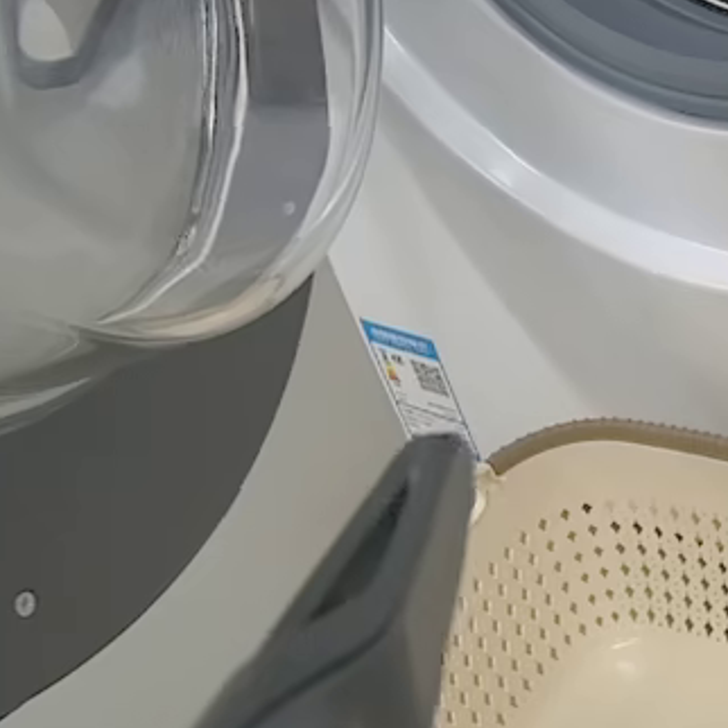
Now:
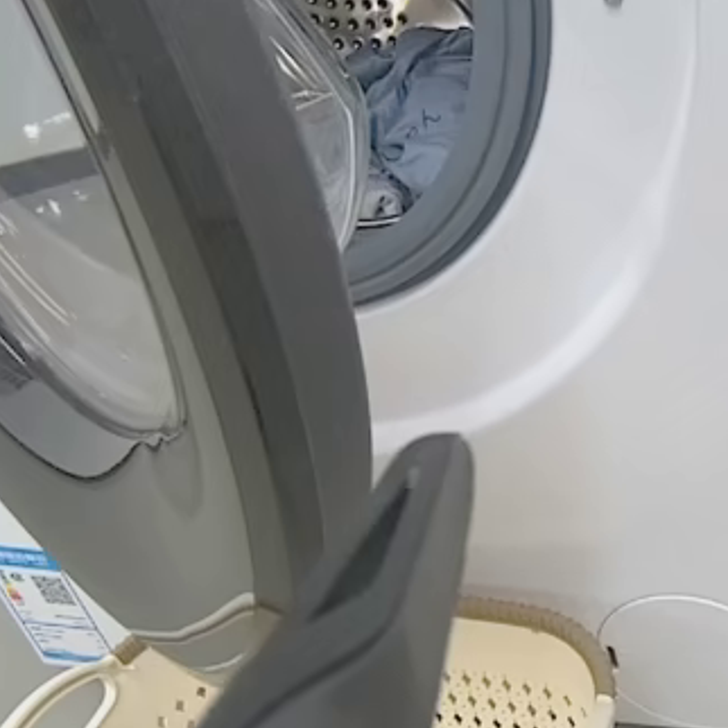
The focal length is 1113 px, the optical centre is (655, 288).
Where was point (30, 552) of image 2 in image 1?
[410, 337]
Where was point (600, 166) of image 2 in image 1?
out of view
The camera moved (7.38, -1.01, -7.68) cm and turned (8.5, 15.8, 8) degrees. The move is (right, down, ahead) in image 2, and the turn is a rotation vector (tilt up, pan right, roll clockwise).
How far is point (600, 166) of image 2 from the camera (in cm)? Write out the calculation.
In image 1: out of view, so can't triangulate
Depth by eye ≈ 45.7 cm
